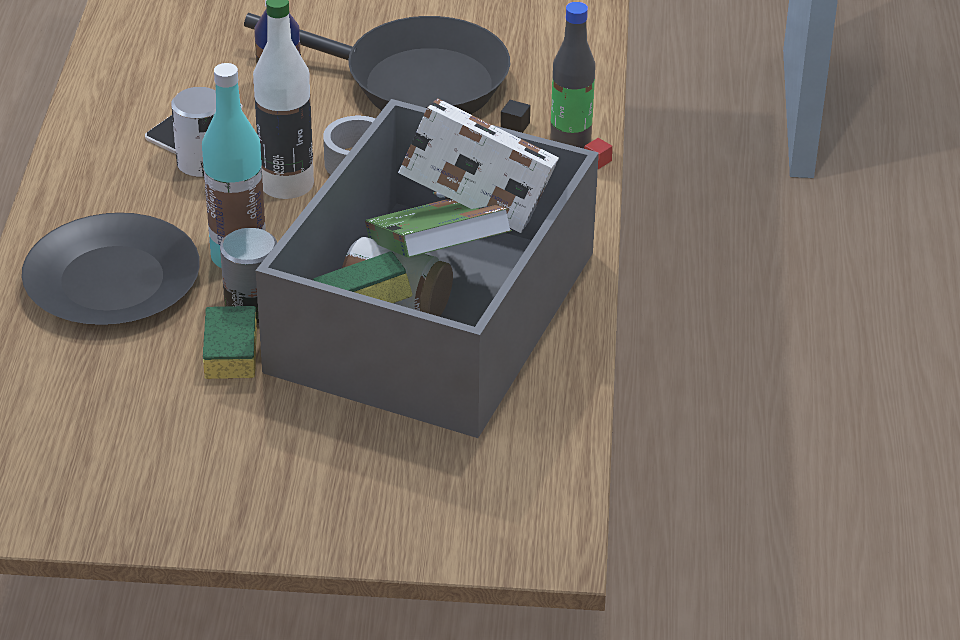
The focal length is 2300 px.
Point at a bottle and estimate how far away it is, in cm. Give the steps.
Position in the image: (231, 165)
Opposite edges: (204, 166), (260, 162)
Apparent span = sqrt((260 - 204)**2 + (166 - 162)**2) = 56 px
Real span ~ 7.3 cm
Distance = focal length * real span / apparent span = 2300 * 7.3 / 56 = 299.8 cm
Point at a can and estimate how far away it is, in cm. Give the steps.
Position in the image: (192, 127)
Opposite edges: (193, 87), (193, 176)
Apparent span = 176 - 87 = 89 px
Real span ~ 12.5 cm
Distance = focal length * real span / apparent span = 2300 * 12.5 / 89 = 323.0 cm
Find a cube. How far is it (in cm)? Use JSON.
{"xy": [515, 116], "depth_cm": 332.9}
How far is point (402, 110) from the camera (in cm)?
310.7
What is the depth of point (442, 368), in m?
2.810
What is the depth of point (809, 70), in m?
4.409
